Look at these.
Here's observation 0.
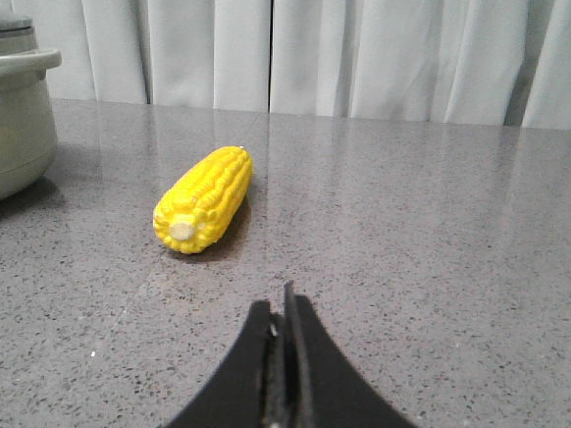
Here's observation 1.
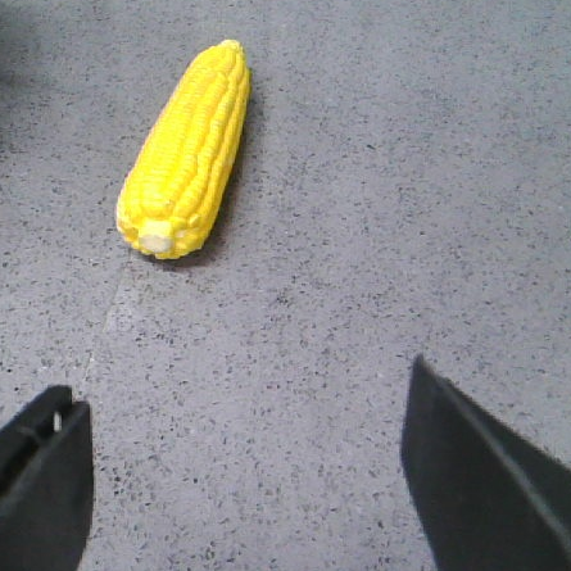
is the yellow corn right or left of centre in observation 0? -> Left
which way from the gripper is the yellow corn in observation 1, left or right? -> Left
